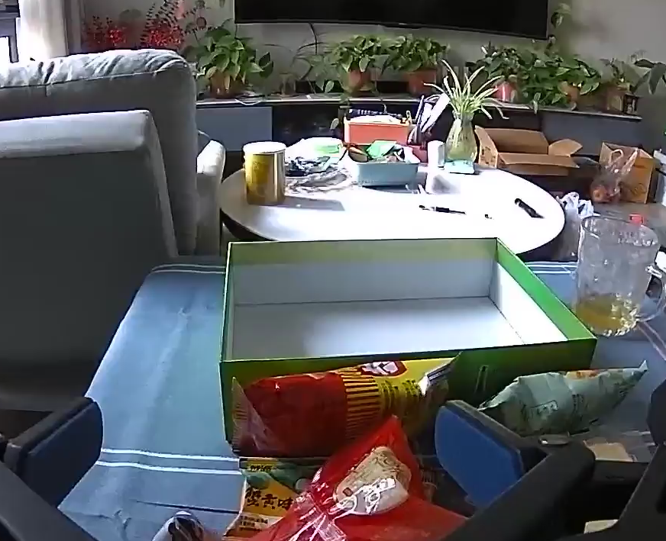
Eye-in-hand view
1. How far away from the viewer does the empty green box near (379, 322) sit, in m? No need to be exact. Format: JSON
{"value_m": 0.53}
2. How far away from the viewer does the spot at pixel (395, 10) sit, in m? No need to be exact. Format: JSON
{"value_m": 2.52}
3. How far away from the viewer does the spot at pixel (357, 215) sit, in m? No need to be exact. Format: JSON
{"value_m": 1.07}
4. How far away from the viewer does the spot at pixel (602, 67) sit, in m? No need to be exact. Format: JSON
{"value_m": 2.64}
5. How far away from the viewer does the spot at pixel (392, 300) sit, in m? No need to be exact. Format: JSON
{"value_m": 0.57}
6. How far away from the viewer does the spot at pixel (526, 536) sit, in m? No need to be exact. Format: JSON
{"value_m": 0.07}
